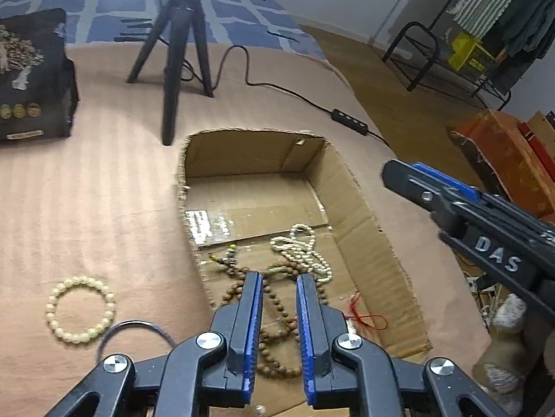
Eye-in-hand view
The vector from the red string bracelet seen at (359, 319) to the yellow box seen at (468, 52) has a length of 210.5 cm.
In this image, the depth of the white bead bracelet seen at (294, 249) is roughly 30.4 cm.
